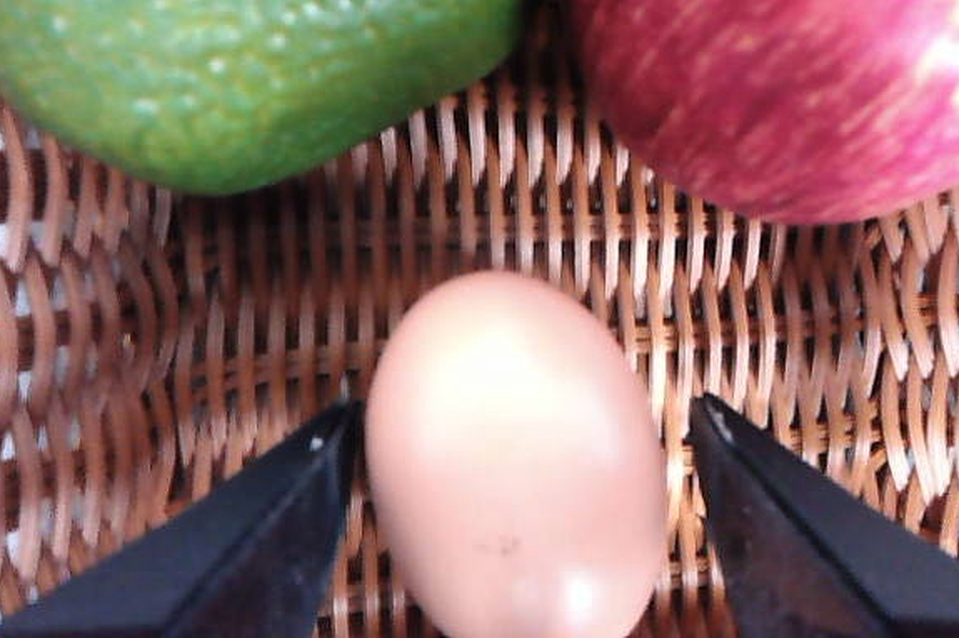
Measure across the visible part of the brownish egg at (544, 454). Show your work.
Actual size ≈ 4.3 cm
Edge pixels: (367, 454), (661, 454)
Size in the image = 661 − 367 = 294 px
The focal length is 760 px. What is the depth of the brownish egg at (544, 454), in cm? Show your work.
Depth = focal length × actual size ÷ size in the image = 760 × 4.3 ÷ 294 = 11.1 cm
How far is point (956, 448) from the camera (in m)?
0.132
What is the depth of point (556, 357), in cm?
10.6
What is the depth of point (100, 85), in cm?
8.7
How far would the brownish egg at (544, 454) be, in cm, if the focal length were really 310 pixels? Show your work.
Depth = focal length × actual size ÷ size in the image = 310 × 4.3 ÷ 294 = 4.5 cm
